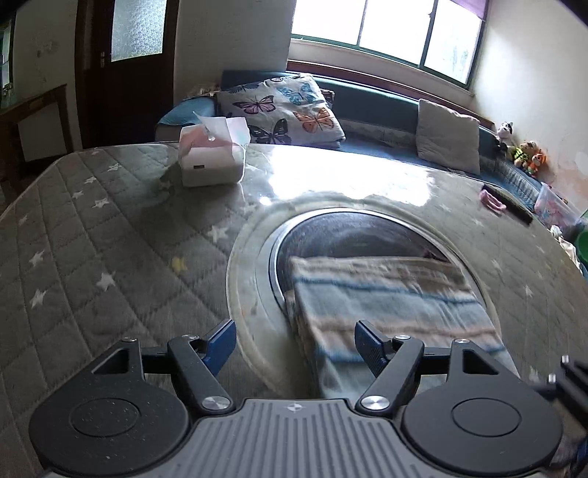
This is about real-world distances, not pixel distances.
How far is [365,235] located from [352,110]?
5.358 ft

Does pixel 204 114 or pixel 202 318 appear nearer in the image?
pixel 202 318

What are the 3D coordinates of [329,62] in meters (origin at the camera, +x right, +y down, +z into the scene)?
(0.292, -1.726, 1.935)

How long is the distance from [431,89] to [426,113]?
94.3 centimetres

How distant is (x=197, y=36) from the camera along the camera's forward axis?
126.4cm

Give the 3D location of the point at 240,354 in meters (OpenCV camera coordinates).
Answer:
(-0.041, 0.071, 0.191)

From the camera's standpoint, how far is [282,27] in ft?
4.329

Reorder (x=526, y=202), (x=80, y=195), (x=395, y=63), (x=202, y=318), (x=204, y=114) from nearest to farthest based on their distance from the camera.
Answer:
(x=202, y=318) < (x=80, y=195) < (x=204, y=114) < (x=526, y=202) < (x=395, y=63)

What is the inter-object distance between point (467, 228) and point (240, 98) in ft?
4.411

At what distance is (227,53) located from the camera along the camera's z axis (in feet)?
4.545

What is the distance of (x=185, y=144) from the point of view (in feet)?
1.127

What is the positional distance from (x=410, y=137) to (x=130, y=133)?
7.049 feet

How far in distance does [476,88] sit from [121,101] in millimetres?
3446

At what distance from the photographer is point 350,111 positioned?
1612 millimetres

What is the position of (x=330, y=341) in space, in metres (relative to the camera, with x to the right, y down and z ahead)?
(0.023, 0.055, 0.176)

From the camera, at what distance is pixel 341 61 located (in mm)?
1931

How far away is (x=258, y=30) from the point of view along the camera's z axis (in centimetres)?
131.2

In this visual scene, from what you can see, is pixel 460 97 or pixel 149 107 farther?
pixel 460 97

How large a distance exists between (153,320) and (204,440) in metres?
0.179

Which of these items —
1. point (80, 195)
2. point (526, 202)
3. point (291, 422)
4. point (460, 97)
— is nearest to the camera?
point (291, 422)

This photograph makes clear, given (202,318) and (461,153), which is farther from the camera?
(461,153)

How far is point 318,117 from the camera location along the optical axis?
135.5 centimetres

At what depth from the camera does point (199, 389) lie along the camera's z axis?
0.210 ft
